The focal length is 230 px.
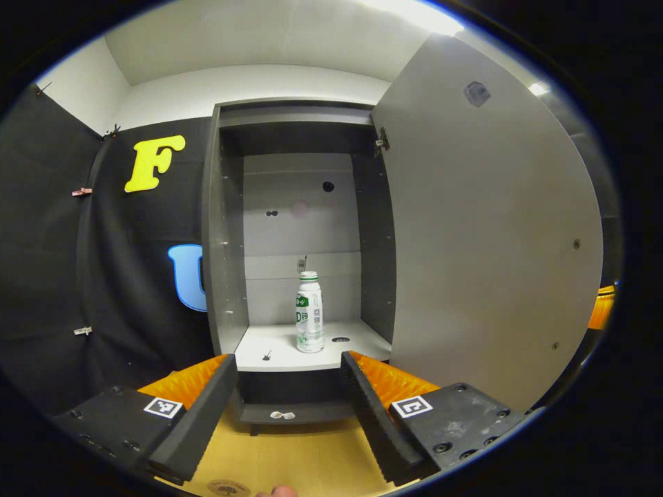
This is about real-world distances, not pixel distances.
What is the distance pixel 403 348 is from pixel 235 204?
55.2 cm

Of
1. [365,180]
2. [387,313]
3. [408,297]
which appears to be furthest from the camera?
[365,180]

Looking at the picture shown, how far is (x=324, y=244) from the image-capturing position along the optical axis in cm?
66.9

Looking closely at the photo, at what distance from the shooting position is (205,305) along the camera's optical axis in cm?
71.5

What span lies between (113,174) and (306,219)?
0.941m

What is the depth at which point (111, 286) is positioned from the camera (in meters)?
0.573

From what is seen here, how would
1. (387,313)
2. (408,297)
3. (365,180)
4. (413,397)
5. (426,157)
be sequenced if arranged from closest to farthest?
(413,397) < (426,157) < (408,297) < (387,313) < (365,180)

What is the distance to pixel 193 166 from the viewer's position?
0.730 metres

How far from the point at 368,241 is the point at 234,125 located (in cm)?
47.7

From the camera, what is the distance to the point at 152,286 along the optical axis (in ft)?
2.135

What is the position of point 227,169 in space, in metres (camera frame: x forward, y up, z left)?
(0.447, 0.216, 0.236)

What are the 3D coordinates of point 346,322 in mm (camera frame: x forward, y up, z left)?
(653, -257, -53)

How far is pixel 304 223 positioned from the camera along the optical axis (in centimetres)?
66.1

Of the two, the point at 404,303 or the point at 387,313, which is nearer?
the point at 404,303

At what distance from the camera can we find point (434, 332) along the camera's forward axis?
29.9 centimetres

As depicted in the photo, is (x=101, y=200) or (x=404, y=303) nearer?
(x=404, y=303)

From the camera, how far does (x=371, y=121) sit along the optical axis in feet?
1.440

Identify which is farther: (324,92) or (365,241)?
(324,92)

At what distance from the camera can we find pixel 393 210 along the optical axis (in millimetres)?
426

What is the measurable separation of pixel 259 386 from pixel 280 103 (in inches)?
34.03

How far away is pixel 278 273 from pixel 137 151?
939 mm

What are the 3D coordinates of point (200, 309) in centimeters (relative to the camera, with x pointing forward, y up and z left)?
(70.7, -27.1, 49.1)

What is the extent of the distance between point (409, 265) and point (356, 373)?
11.98 inches
